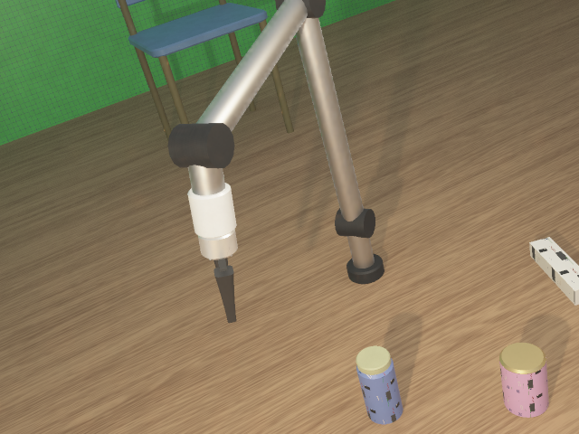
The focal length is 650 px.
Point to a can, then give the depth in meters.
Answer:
(524, 380), 1.051 meters

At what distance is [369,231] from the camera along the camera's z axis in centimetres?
147.8

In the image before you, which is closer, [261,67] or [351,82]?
[261,67]

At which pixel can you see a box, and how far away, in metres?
[557,267], 1.358 metres

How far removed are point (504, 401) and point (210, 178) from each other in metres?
0.64

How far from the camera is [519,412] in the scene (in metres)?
1.09

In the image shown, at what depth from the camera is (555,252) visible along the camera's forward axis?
55.18 inches

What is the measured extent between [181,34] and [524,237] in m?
1.36

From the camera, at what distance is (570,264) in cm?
135.6

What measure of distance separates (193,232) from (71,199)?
2.330 ft

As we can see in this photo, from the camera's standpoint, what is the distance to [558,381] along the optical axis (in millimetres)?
1149

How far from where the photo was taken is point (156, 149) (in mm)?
2666

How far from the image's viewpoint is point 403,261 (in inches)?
61.96

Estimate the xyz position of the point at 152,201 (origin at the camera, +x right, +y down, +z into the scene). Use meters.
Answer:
(-0.474, -0.055, 2.233)

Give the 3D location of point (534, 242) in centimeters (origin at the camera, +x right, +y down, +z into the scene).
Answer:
(55.0, 5.8, 145.0)

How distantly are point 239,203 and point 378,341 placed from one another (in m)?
0.84

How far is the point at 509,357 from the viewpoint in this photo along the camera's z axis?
3.530 ft

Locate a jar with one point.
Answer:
(379,384)

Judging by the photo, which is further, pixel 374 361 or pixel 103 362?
pixel 103 362

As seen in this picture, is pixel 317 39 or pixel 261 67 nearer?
pixel 261 67
